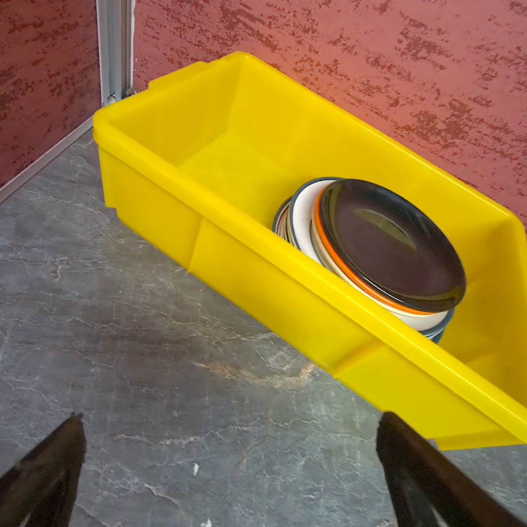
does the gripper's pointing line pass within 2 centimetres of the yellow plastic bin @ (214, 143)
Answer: Nope
